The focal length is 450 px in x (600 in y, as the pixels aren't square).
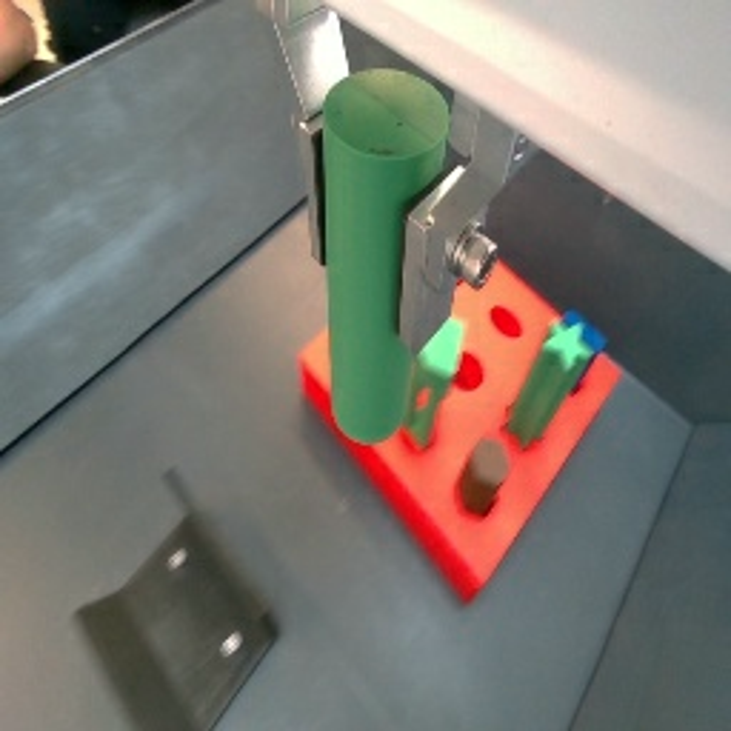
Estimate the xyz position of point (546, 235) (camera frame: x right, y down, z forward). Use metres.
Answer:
(0.221, -0.113, 0.517)

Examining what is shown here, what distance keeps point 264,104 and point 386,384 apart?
1.651 ft

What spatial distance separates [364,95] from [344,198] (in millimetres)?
23

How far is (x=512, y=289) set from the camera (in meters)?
0.489

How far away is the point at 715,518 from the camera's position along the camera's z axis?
0.395 m

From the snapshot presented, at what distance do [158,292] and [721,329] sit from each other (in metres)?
0.587

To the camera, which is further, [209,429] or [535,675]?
[209,429]

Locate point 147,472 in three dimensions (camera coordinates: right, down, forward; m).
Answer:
(-0.207, 0.079, 0.436)

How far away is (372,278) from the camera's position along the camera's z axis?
13.6 cm

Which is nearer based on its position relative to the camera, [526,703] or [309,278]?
[526,703]

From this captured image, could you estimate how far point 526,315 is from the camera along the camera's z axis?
47.4 centimetres

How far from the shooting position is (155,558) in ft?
1.295

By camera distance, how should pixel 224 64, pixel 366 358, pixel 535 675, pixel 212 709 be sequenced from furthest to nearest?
pixel 224 64 → pixel 535 675 → pixel 212 709 → pixel 366 358

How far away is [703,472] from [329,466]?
368 mm

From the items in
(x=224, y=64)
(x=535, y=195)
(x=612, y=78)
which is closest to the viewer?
(x=612, y=78)

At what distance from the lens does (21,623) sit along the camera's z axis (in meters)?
0.375

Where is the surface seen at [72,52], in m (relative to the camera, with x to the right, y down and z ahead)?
(-0.687, -0.567, 1.066)

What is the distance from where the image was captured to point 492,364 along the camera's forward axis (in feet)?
1.461

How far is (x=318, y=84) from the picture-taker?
0.424 ft

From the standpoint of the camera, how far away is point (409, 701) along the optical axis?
1.183 feet

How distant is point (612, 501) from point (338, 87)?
43.9cm

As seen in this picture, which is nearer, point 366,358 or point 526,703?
point 366,358

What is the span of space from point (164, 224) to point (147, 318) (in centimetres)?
8.4
